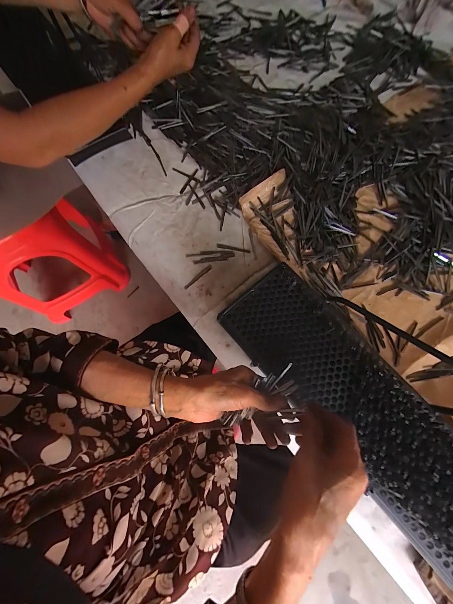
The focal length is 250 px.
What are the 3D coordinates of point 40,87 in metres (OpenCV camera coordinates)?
(-0.526, -0.606, 0.696)

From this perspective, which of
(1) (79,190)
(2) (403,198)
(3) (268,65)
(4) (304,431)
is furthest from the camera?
(1) (79,190)

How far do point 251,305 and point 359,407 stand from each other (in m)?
0.206

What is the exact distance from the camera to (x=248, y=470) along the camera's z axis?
0.465 m

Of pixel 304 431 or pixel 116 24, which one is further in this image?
pixel 116 24

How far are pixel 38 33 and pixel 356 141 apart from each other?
0.777 meters

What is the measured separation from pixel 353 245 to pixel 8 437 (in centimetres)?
55.2

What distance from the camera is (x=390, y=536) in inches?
14.37

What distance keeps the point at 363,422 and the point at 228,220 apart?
1.362 feet

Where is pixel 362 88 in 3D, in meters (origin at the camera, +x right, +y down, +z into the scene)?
(0.313, -0.494, 0.568)

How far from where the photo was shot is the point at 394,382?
34.3 centimetres

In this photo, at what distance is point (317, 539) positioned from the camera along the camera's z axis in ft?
0.697

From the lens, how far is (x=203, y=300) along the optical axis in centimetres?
46.7

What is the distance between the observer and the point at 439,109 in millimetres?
555

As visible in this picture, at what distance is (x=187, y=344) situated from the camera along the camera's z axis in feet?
1.641

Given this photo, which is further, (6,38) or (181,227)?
(6,38)

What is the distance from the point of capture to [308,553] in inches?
8.38

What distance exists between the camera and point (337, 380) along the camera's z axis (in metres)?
0.358

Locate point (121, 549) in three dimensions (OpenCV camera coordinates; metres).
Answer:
(-0.105, 0.248, 0.247)

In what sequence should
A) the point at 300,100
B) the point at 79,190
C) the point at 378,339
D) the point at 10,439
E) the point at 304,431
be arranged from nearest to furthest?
the point at 10,439 → the point at 304,431 → the point at 378,339 → the point at 300,100 → the point at 79,190

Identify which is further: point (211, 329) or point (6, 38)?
point (6, 38)

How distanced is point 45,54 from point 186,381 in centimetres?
88.0

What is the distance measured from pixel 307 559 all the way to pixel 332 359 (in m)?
0.224
